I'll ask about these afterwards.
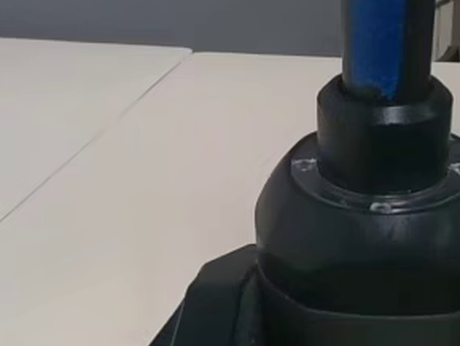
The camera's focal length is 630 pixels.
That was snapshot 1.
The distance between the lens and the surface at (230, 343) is 6.9 centimeters.
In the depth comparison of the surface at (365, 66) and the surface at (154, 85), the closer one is the surface at (365, 66).
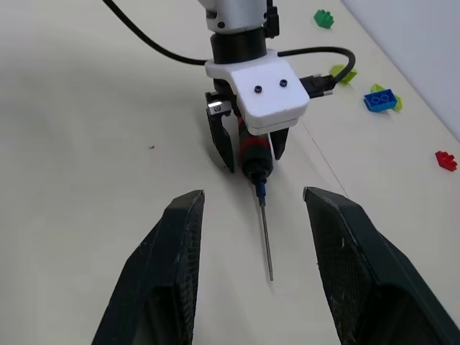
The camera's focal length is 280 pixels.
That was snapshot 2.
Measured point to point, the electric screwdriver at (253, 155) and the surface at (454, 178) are 42.9 centimeters apart.
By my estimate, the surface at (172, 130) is 30.7 centimeters from the camera.
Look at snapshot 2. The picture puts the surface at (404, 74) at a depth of 61.5 centimeters.
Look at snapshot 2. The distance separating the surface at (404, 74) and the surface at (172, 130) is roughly 57.0 centimeters.
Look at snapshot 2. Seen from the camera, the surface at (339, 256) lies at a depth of 7.2 centimeters.
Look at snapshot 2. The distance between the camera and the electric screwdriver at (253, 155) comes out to 29.0 centimeters.
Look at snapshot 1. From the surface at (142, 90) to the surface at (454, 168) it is 45.3 centimeters.
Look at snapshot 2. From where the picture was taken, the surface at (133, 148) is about 28.0 centimeters away.
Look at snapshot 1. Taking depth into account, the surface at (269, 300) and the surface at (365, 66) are 3.1 centimeters apart.
